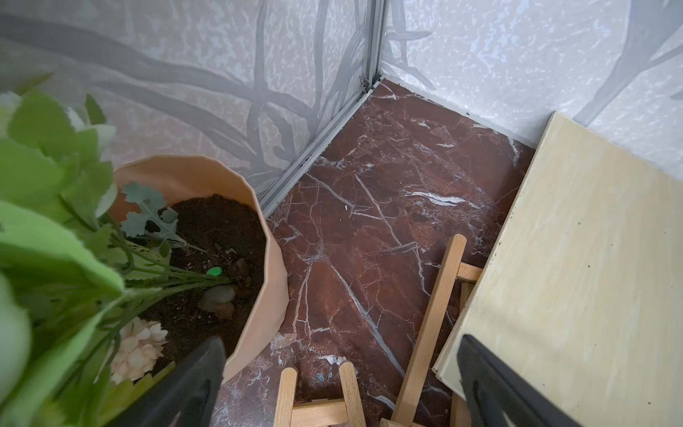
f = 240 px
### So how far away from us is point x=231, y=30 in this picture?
269 mm

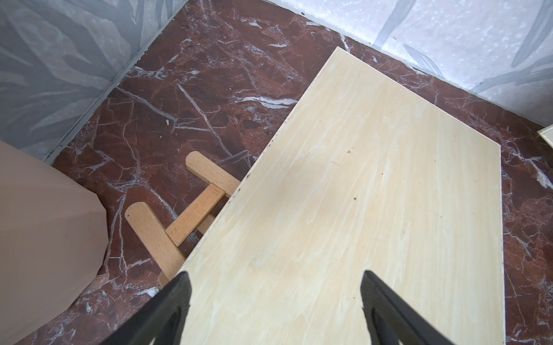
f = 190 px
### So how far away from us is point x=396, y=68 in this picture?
350 mm

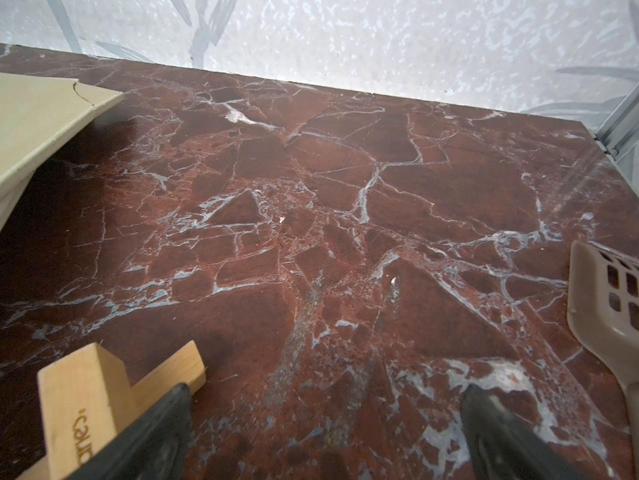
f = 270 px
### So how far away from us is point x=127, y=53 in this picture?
428 mm

